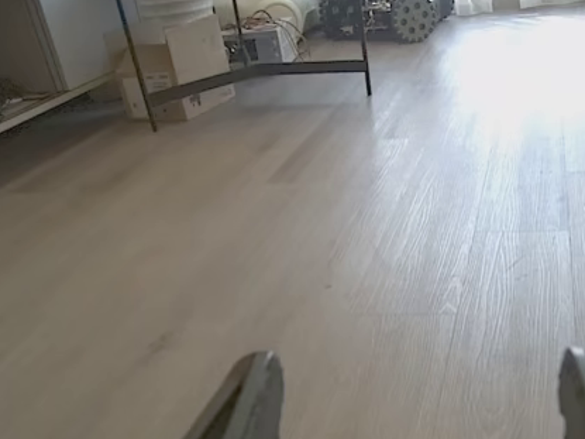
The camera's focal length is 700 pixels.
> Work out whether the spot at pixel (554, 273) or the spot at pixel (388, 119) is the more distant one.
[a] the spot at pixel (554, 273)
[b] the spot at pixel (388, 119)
[b] the spot at pixel (388, 119)
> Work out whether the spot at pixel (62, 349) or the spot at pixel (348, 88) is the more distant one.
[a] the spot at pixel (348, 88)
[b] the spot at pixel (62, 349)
[a] the spot at pixel (348, 88)
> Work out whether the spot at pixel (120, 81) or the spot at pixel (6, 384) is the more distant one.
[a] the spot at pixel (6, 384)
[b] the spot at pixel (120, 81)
[b] the spot at pixel (120, 81)
